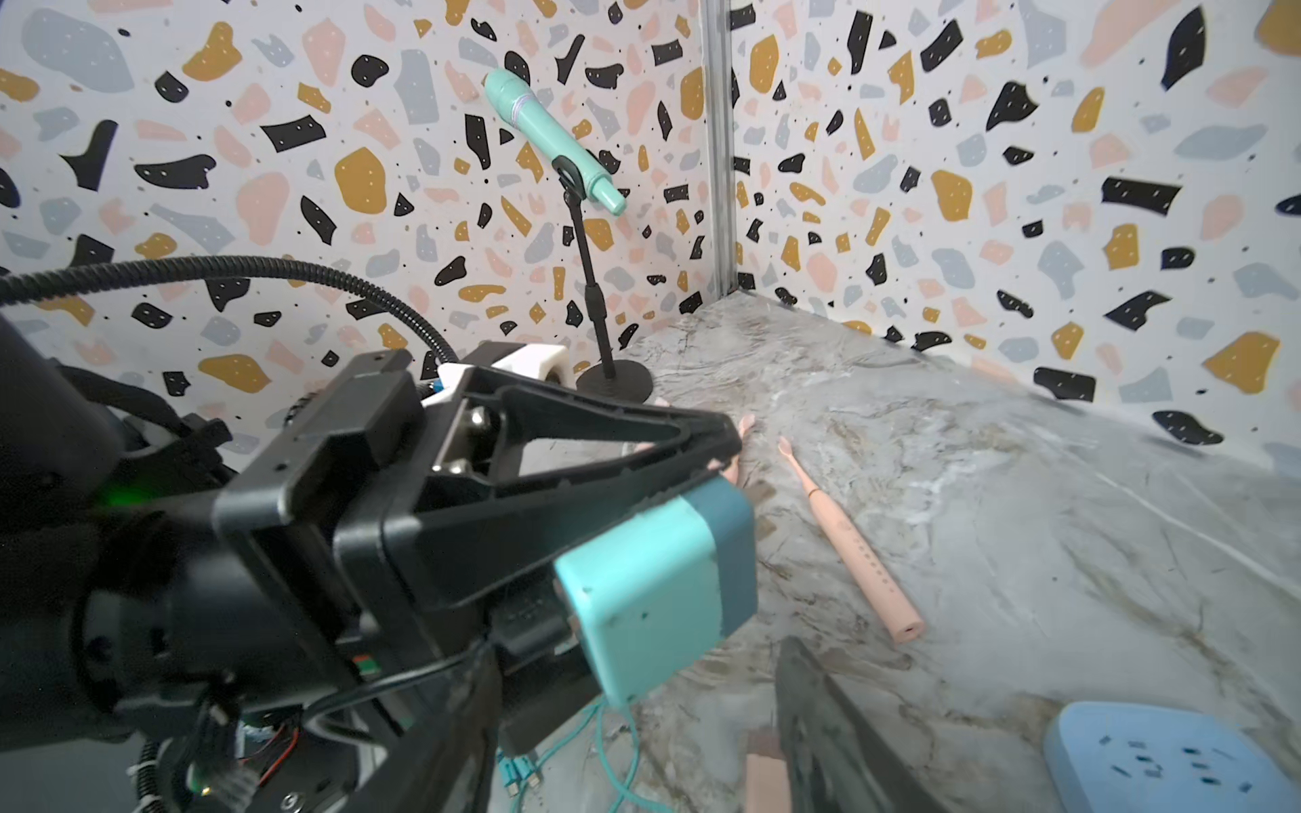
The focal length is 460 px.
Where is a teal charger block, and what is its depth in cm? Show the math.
Location: (661, 588)
Edge pixels: (580, 638), (754, 546)
Apparent span = sqrt((754 - 580)^2 + (638 - 546)^2) = 197 px
True span ≈ 4.2 cm
Depth = focal length * true span / apparent span = 460 * 4.2 / 197 = 9.8 cm
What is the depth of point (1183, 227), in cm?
40.7
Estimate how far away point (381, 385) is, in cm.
11.0
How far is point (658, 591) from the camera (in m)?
0.09
